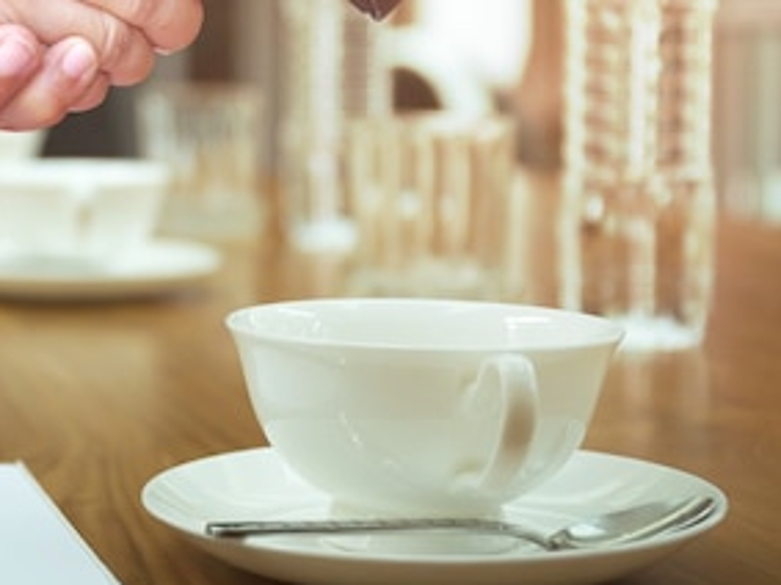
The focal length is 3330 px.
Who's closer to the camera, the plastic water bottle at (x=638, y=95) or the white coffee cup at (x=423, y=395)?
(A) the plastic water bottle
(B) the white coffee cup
B
